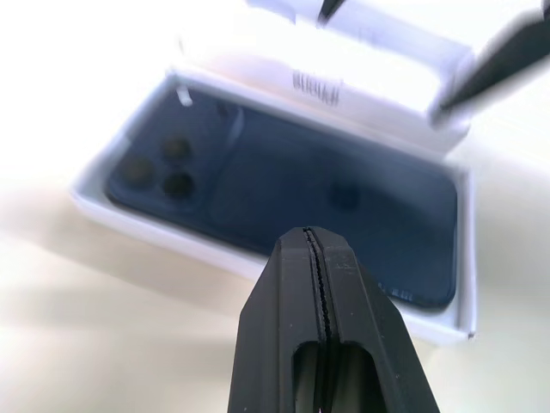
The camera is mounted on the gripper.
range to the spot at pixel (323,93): 8.2 inches
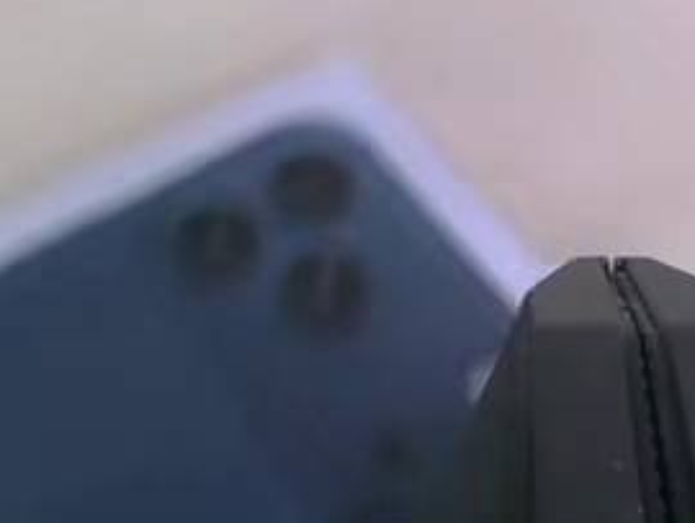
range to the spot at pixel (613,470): 2.5 inches
